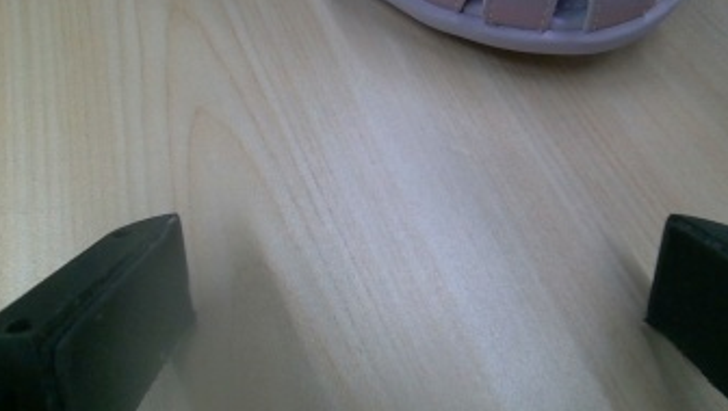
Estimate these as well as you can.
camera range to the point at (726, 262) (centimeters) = 6
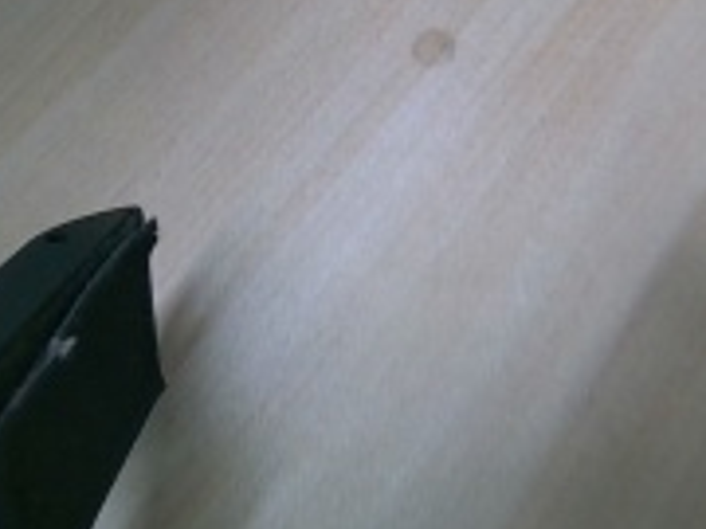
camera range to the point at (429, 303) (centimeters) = 11
